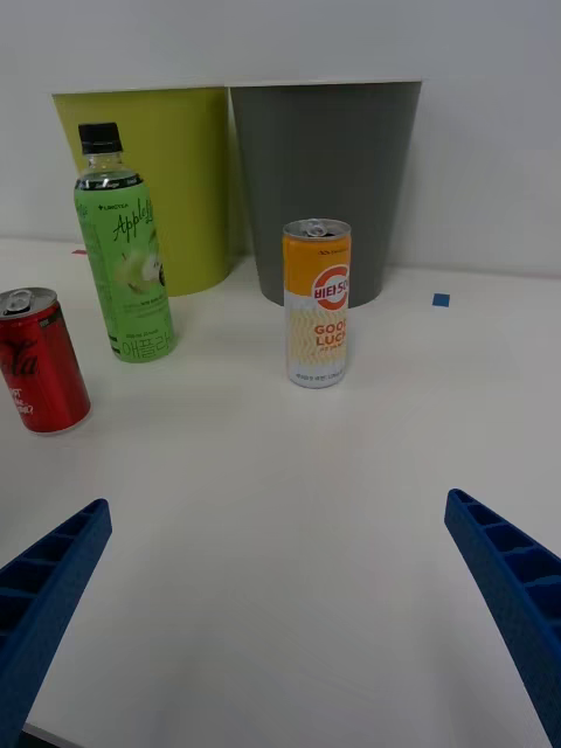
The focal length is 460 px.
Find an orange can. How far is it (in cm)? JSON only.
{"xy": [317, 304], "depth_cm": 35.7}
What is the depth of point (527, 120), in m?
0.52
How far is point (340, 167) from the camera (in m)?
0.44
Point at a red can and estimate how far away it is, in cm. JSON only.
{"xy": [41, 360], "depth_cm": 32.7}
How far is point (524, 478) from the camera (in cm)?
30.7
